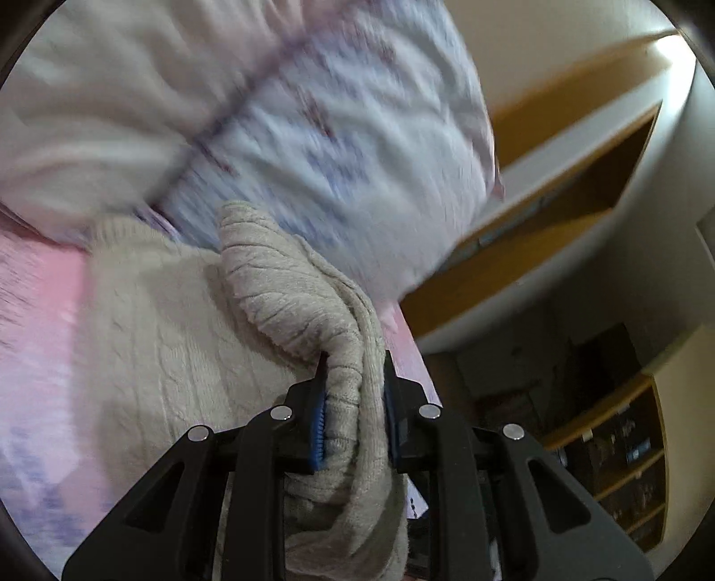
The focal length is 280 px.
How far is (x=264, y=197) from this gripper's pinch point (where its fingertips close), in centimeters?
15.7

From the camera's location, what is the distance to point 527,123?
0.373 m

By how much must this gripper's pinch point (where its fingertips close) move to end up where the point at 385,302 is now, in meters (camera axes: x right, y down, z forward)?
(0.043, -0.019, 0.271)

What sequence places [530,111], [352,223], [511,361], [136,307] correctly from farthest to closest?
[511,361] > [530,111] > [352,223] > [136,307]

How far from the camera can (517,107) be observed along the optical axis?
335 mm

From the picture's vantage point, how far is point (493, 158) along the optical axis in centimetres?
34.3

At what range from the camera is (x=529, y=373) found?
3.014 meters

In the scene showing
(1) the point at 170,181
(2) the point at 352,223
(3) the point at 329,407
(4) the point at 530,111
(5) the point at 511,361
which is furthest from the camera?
(5) the point at 511,361

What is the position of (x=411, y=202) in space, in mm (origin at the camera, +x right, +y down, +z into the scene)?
(60, -96, 286)

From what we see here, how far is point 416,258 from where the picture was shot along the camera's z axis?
0.358 metres

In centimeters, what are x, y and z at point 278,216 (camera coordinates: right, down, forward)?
(-6.6, -6.4, 22.5)

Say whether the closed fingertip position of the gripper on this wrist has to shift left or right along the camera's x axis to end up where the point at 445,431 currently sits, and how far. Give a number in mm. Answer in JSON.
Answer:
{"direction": "right", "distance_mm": 25}

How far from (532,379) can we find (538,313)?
86.9cm

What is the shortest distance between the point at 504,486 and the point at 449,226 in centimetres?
35.2

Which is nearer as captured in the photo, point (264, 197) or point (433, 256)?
point (264, 197)

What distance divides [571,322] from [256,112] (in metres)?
3.871

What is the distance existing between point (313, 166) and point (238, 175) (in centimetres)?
6.2

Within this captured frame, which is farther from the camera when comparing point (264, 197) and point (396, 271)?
point (396, 271)

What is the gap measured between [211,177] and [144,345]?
149 mm

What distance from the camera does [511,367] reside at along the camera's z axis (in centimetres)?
317.9

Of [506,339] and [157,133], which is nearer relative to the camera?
[157,133]

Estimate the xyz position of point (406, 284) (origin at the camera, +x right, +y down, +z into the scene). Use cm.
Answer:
(7.3, -0.9, 39.5)

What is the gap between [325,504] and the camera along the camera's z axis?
72 millimetres

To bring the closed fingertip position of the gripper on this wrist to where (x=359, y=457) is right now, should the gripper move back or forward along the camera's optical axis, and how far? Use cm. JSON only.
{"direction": "back", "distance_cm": 5.5}

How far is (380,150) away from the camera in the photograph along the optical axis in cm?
23.0

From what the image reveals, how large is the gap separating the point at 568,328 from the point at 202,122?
3.910m

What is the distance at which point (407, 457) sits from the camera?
0.061m
